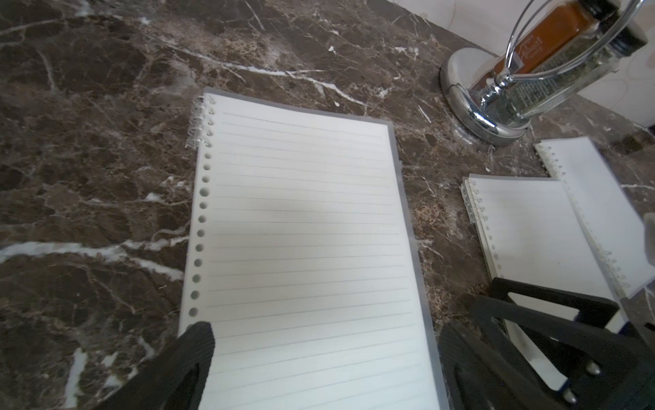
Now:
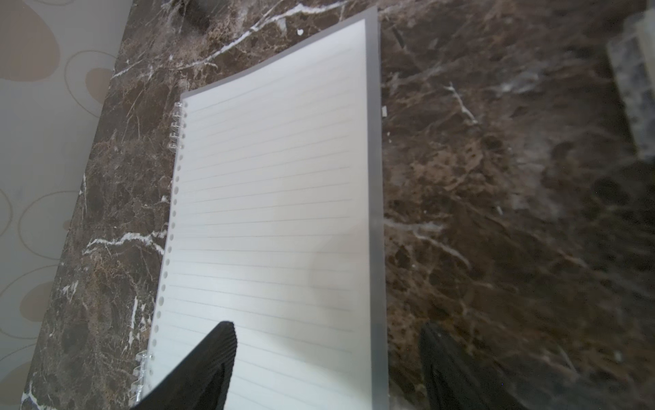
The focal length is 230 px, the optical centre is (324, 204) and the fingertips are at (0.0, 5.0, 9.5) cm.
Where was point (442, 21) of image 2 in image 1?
[415, 145]
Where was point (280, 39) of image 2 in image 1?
[320, 98]
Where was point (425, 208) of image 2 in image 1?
[424, 232]
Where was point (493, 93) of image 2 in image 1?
[438, 185]
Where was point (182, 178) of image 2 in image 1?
[213, 179]
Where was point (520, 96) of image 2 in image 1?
[445, 190]
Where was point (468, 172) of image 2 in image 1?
[436, 217]
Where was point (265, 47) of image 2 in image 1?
[305, 96]
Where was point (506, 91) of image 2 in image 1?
[441, 186]
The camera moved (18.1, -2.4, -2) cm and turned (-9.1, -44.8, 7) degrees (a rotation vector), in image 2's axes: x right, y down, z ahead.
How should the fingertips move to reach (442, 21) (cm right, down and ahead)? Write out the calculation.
Match in image 1: (415, 145)
Lens distortion: small
With the camera's turn undone = (415, 145) rotated by (9.1, 44.8, -7) degrees = (865, -64)
Parallax in x = 865 - 442 = 423 px
Pixels from centre = 865 - 324 = 541 px
Depth = (focal length · move right - pixels from centre · move ahead) / parallax = (230 · 18.1 - 541 · (-2)) / 423 = (4163 - (-1082)) / 423 = 5245 / 423 = 12.4 cm
Right of the camera ≈ 6.4 cm
Down from the camera ≈ -9.3 cm
From the fingertips = (right, down, depth) - fingertips = (6.4, -9.3, 12.4) - (0.0, 5.0, 9.5) = (6.4, -14.3, 2.9) cm
If I closed now, would that point be between the fingertips? no
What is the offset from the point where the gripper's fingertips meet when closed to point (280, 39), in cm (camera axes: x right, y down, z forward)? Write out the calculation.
Match in image 1: (320, 98)
Lens distortion: small
With the camera's turn undone = (320, 98) rotated by (9.1, 44.8, -7) degrees = (531, -16)
Parallax in x = 531 - 280 = 251 px
Pixels from centre = 531 - 324 = 207 px
Depth = (focal length · move right - pixels from centre · move ahead) / parallax = (230 · 18.1 - 207 · (-2)) / 251 = (4163 - (-414)) / 251 = 4577 / 251 = 18.2 cm
Right of the camera ≈ -3.5 cm
Down from the camera ≈ -12.3 cm
From the fingertips = (right, down, depth) - fingertips = (-3.5, -12.3, 18.2) - (0.0, 5.0, 9.5) = (-3.5, -17.3, 8.7) cm
If I closed now, would that point be between the fingertips? no
